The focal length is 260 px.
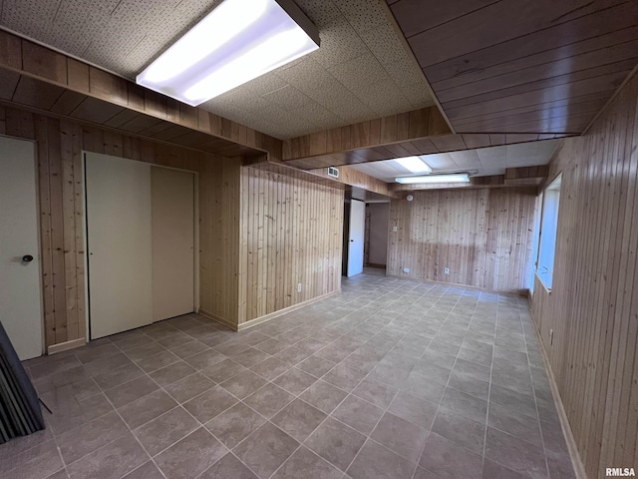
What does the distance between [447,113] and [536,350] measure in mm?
2996

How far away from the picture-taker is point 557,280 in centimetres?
241

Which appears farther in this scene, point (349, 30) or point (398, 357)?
point (398, 357)

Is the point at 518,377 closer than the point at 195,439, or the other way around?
the point at 195,439

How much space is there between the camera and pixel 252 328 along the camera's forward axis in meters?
3.40

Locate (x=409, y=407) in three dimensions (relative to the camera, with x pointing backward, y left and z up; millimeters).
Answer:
(-1988, -698, -1299)

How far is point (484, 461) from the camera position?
1.54 meters

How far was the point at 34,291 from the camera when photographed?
2.50 metres

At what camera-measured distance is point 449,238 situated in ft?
20.2

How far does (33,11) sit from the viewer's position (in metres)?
1.24

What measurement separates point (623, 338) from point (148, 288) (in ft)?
14.0

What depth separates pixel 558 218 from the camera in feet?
8.59

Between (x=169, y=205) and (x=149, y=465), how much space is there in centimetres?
298

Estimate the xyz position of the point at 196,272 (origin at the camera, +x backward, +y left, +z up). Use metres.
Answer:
(-3.91, 1.86, -0.51)

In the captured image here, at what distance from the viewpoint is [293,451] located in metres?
1.58

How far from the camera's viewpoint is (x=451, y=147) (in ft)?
7.71

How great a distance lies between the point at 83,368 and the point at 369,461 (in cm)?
261

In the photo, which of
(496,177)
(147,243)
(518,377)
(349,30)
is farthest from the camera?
(496,177)

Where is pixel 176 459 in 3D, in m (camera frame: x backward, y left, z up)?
(-1.50, 0.83, -1.29)

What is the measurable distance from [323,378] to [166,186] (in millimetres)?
3161

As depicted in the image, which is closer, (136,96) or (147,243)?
(136,96)

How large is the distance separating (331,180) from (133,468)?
3810mm

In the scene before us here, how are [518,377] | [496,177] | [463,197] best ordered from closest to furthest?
[518,377] → [496,177] → [463,197]
